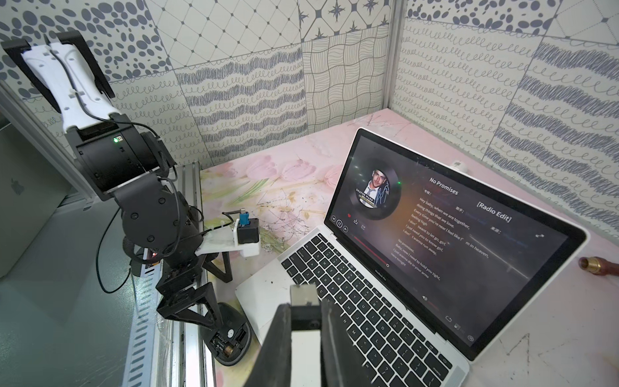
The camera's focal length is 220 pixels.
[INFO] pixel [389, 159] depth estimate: 14.4 inches
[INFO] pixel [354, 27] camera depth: 26.4 inches
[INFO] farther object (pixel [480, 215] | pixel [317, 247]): Pixel [317, 247]
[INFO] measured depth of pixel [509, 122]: 20.8 inches
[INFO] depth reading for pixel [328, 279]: 16.0 inches
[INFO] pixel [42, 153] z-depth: 20.5 inches
